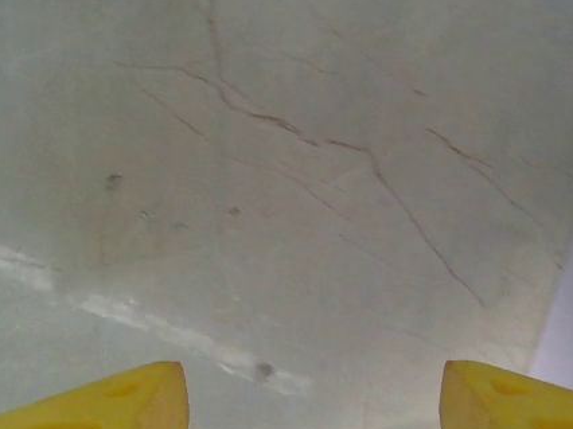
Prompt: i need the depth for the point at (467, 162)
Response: 12.7 centimetres.

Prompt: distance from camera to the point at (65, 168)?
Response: 10.5 centimetres.

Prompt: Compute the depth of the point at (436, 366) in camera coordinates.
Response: 14.9 centimetres.

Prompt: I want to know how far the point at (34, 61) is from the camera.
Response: 9.6 centimetres.

